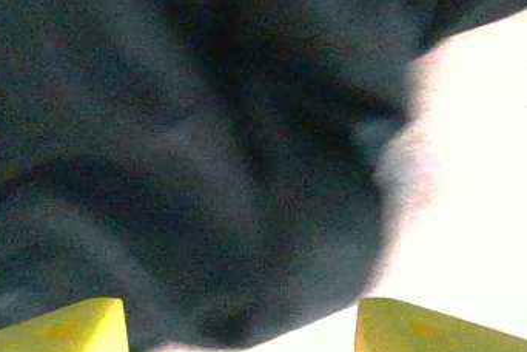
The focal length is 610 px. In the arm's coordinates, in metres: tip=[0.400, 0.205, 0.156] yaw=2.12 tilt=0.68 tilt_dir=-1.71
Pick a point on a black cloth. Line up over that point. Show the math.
Black cloth: pixel (107, 67)
Spot straight below the gripper: (449, 183)
Offset right in the picture: about -0.146 m
Offset up in the picture: about 0.043 m
Picture right, in the arm's axes = (cos(yaw), sin(yaw)) = (cos(2.12), sin(2.12)) = (-0.522, 0.853)
Picture up, in the arm's axes = (-sin(yaw), cos(yaw)) = (-0.853, -0.522)
Move = offset right * picture right + offset up * picture up = -0.146 * (-0.522, 0.853) + 0.043 * (-0.853, -0.522) = (0.040, -0.147) m
New position = tip + move = (0.400, 0.205) + (0.040, -0.147) = (0.440, 0.058) m
Distance to move = sqrt(0.040^2 + (-0.147)^2) = 0.152 m
Lined up to begin with (within 0.02 m)? 0.152 >= 0.02, so no
